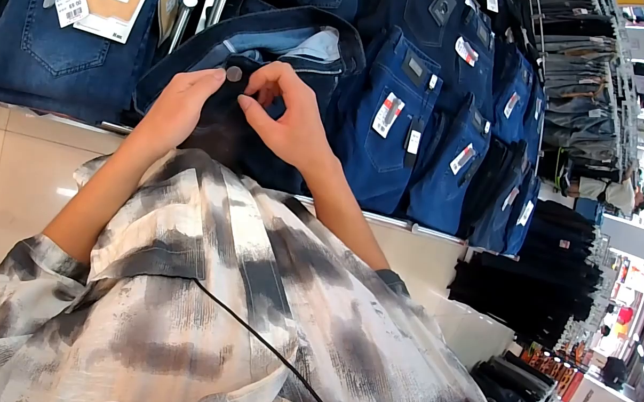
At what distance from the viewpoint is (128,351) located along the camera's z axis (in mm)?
158

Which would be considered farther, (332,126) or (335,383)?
(332,126)

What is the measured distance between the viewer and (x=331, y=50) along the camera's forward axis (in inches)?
19.48

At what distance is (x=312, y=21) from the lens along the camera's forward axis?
21.36 inches

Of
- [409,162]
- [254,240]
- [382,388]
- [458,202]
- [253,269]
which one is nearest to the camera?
[382,388]

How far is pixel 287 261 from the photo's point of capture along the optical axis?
28.1 cm

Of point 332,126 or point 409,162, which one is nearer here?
point 332,126

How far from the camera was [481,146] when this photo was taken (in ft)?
2.918

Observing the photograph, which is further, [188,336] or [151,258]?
[151,258]

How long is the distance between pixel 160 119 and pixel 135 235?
11.6cm

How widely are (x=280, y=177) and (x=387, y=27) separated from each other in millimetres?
408

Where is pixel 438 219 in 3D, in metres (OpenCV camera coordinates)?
(0.338, 0.052, 0.898)

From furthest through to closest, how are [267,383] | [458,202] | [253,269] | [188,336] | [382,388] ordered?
[458,202] > [253,269] > [382,388] > [188,336] > [267,383]

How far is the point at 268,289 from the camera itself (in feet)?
0.771

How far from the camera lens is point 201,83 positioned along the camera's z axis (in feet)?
0.978

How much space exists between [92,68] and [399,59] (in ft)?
1.885

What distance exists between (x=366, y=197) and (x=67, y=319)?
0.618 meters

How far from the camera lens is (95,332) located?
0.161m

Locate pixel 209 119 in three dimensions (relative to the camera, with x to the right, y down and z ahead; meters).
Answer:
(-0.125, -0.094, 0.347)

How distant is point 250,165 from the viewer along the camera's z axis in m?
0.529

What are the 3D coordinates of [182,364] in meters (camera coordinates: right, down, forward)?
(-0.076, 0.098, 0.163)

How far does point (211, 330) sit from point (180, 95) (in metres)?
0.220

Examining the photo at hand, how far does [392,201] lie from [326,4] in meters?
0.459
